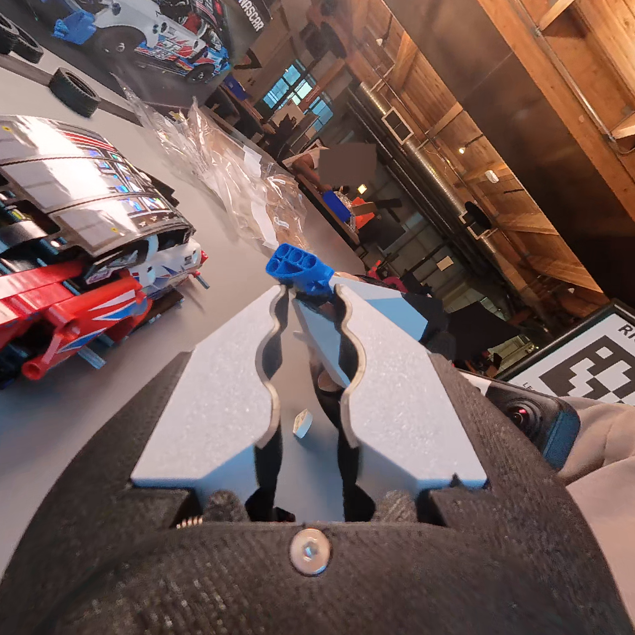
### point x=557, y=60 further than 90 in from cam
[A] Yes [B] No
[A]

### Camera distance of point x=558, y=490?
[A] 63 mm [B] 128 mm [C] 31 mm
[A]

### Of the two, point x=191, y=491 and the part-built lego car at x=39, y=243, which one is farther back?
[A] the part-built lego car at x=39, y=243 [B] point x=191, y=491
[A]

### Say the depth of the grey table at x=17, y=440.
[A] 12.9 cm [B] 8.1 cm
[A]

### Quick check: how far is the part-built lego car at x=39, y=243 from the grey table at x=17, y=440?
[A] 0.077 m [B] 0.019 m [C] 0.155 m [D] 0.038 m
[A]

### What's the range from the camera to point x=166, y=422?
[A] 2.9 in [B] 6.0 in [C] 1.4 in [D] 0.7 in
[A]

